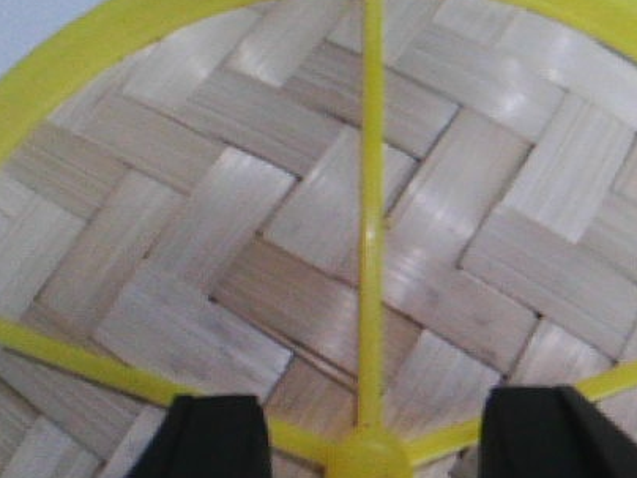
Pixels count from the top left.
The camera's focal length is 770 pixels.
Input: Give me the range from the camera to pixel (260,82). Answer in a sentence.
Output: The camera is separated from pixel (260,82) by 157 mm.
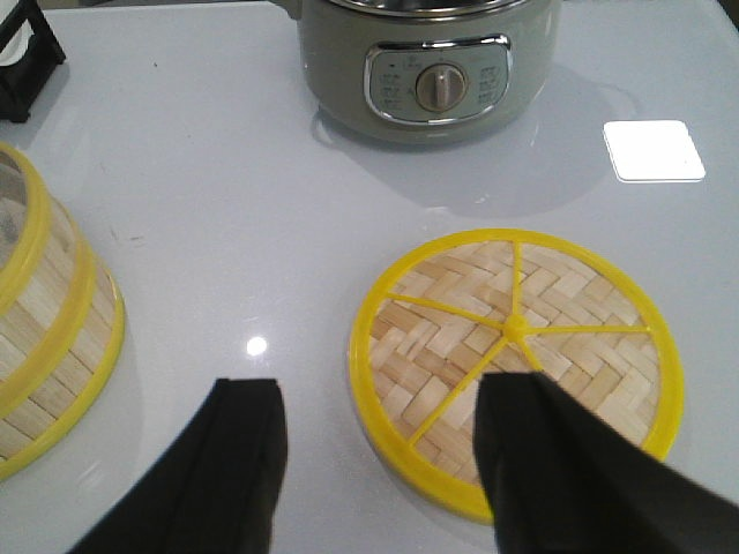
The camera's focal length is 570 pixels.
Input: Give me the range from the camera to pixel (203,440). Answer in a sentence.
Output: The camera is separated from pixel (203,440) by 87 mm.
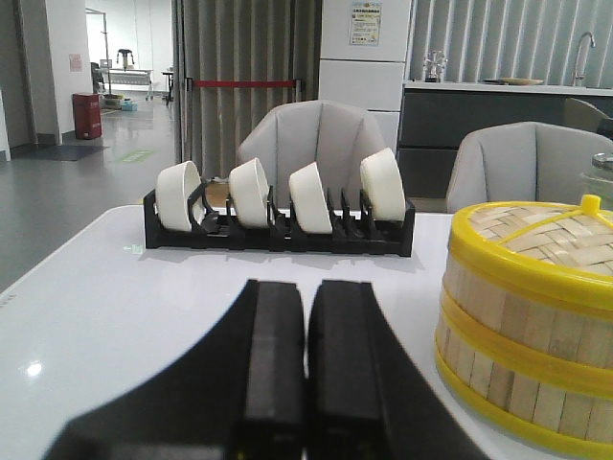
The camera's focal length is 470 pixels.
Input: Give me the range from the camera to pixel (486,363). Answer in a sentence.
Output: The camera is separated from pixel (486,363) by 381 mm.
